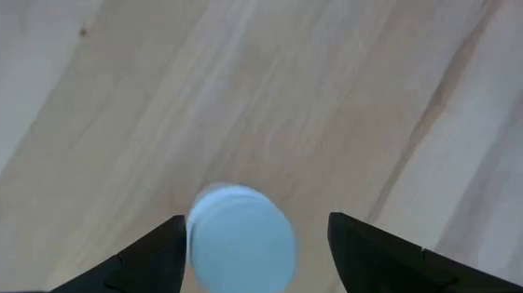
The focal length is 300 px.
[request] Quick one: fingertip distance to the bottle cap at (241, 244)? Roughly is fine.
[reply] About 14 millimeters.
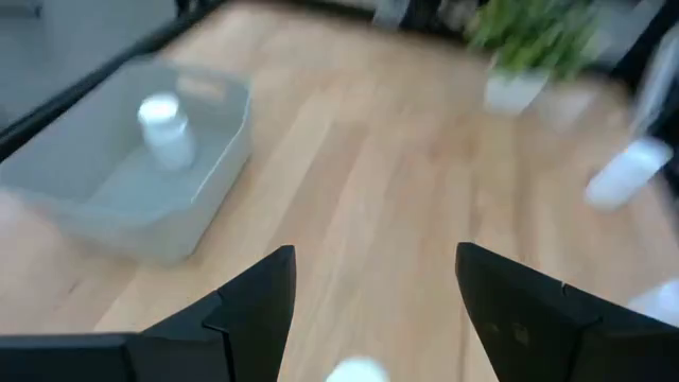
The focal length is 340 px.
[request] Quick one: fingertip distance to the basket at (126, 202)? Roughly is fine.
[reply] About 323 millimeters.
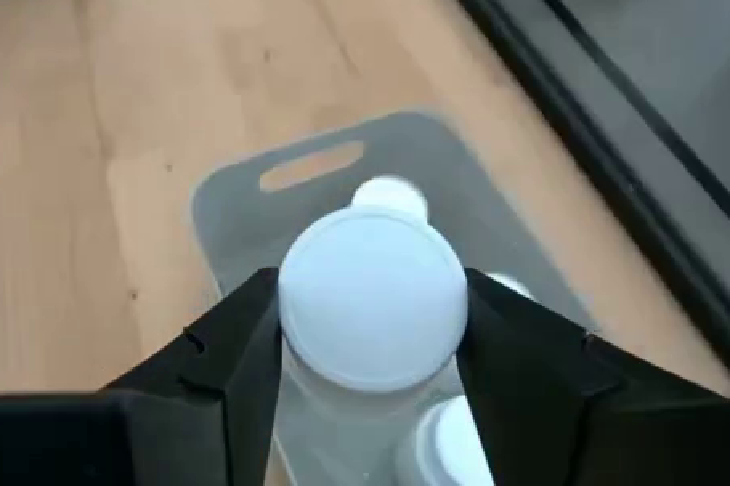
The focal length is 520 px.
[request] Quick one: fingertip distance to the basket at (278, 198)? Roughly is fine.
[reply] About 158 millimeters.
